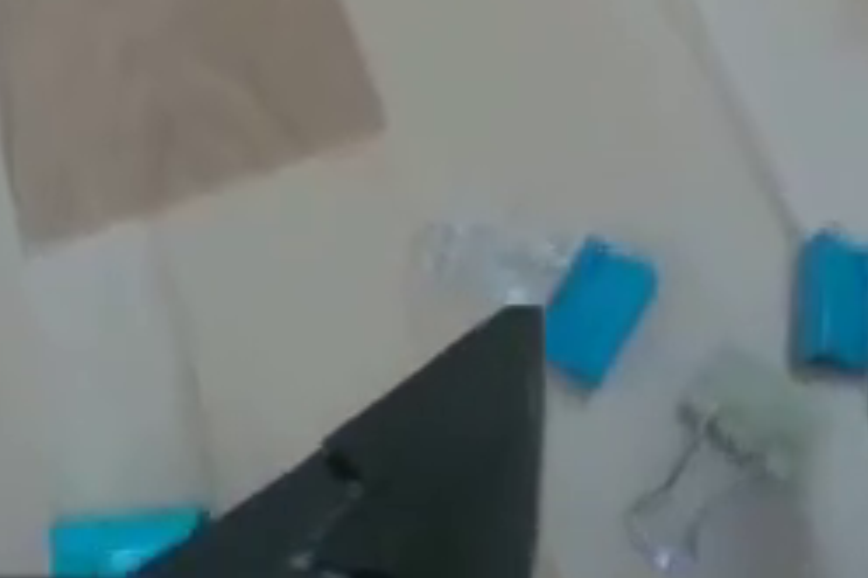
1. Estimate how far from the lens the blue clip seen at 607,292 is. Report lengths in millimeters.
Somewhere near 136 mm.
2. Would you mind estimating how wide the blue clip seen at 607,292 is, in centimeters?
Something like 1.0 cm.
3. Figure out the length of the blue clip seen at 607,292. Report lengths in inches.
My estimate is 0.6 in.
